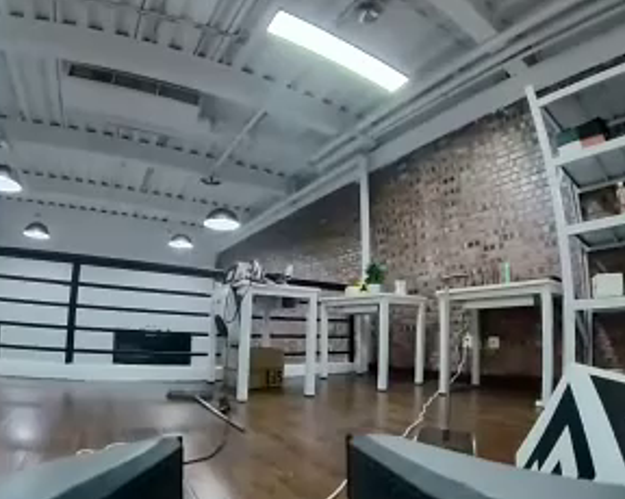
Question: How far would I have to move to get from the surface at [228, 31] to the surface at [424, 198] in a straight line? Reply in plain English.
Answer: That's roughly 241 cm.

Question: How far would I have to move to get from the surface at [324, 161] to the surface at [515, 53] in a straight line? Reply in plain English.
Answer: That's roughly 249 cm.

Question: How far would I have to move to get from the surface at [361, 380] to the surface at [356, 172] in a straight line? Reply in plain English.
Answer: That's roughly 255 cm.

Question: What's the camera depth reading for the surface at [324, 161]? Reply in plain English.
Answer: Around 426 cm.

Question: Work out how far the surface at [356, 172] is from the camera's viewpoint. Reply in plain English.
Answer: Its depth is about 417 cm.

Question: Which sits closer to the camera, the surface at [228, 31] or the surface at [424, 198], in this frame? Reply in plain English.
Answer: The surface at [228, 31] sits closer.

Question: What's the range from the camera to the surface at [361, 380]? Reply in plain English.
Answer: Somewhere near 281 cm.

